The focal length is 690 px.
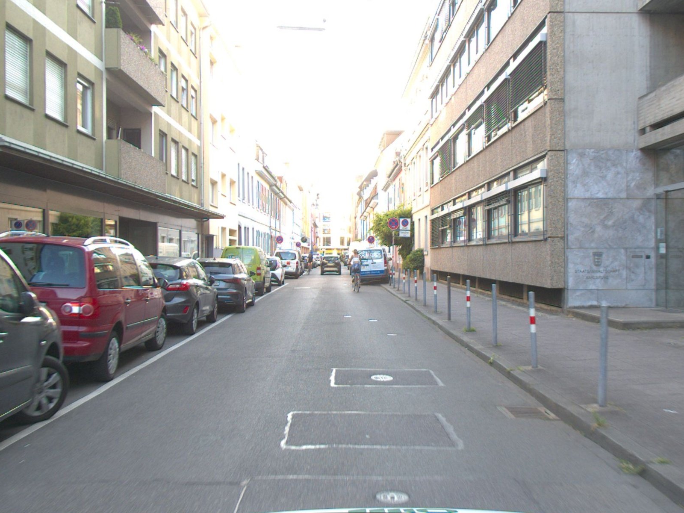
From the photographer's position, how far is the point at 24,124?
1466 centimetres

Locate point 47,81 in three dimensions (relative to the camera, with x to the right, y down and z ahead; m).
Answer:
(-6.73, -3.82, 16.03)

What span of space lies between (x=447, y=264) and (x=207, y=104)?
13669 mm

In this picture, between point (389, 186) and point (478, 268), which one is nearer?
point (478, 268)

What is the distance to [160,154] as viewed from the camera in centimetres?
2601

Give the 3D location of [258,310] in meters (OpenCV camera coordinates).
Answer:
(-2.39, 1.48, 20.03)

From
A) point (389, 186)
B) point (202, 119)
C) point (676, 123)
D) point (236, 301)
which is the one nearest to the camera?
point (676, 123)

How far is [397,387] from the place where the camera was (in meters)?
8.39

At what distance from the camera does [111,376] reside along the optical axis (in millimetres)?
8684

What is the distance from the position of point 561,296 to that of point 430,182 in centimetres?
2157

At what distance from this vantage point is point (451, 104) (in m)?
30.2

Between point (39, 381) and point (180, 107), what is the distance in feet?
77.3

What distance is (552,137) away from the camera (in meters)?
15.8

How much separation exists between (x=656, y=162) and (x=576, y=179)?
75.3 inches

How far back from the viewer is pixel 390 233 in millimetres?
45254

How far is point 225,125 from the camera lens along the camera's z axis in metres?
40.0

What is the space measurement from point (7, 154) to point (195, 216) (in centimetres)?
1895

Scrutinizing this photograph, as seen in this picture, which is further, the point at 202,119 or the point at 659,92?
the point at 202,119

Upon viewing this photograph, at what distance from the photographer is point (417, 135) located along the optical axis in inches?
1715

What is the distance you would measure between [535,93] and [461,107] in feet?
35.2

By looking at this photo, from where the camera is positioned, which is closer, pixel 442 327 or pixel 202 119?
pixel 442 327

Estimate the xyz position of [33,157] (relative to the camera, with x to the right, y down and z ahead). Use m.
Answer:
(-5.53, -1.70, 12.57)

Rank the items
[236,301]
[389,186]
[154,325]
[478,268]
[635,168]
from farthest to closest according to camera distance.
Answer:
[389,186] > [478,268] > [236,301] > [635,168] > [154,325]
